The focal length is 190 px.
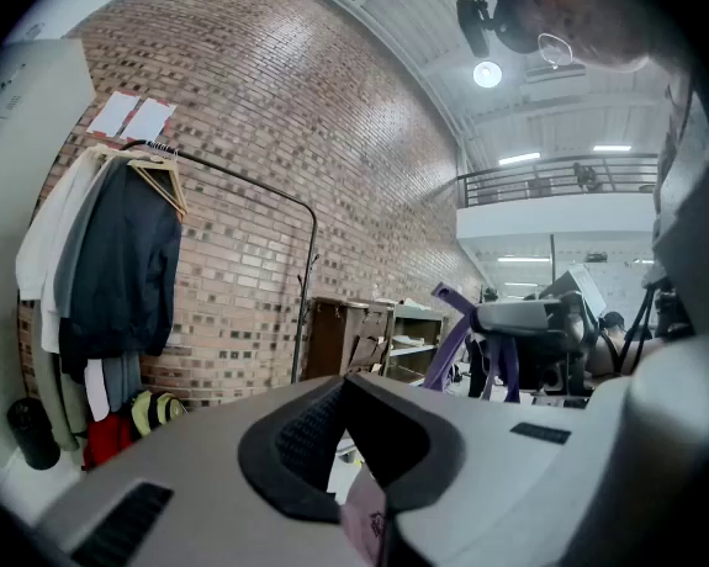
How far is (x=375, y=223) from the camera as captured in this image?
5.682 feet

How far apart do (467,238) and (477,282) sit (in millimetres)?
2539

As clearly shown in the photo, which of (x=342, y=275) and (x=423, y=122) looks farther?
(x=423, y=122)

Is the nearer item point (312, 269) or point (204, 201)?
point (204, 201)

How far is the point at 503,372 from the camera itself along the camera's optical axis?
6.65 inches

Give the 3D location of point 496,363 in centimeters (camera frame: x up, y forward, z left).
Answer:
(-9.1, 17.6, -16.3)

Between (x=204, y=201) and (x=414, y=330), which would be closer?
(x=204, y=201)

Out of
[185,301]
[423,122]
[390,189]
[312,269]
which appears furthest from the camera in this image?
[423,122]

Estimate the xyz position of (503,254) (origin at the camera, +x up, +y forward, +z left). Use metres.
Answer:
(0.805, 4.414, -4.169)

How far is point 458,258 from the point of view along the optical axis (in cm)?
362.6

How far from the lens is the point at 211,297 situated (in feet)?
2.773

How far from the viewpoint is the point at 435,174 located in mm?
2834

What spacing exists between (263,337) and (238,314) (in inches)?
8.21

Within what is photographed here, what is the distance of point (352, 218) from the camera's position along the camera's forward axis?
1.518 meters

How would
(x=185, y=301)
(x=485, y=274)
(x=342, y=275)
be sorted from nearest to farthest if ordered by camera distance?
(x=185, y=301) < (x=342, y=275) < (x=485, y=274)

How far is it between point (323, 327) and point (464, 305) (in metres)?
1.041

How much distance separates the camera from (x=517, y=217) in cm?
276.0

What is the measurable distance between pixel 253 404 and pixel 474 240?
4336mm

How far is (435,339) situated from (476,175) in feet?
13.398

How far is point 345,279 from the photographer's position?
1498 mm

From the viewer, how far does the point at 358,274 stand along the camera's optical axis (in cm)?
159.6

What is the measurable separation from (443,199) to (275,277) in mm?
3213

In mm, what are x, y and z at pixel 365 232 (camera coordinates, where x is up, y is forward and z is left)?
(462, 1641, -101)
